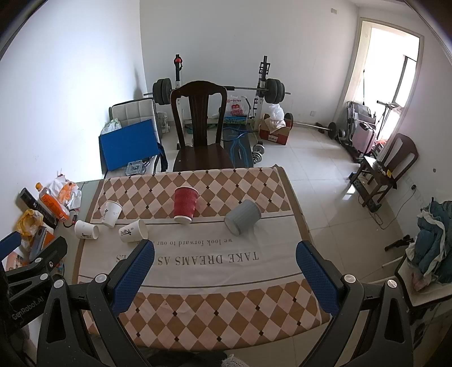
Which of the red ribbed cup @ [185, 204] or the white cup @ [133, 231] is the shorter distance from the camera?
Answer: the white cup
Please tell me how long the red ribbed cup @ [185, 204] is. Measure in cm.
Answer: ~12.9 cm
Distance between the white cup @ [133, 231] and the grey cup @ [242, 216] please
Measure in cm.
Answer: ~35.6 cm
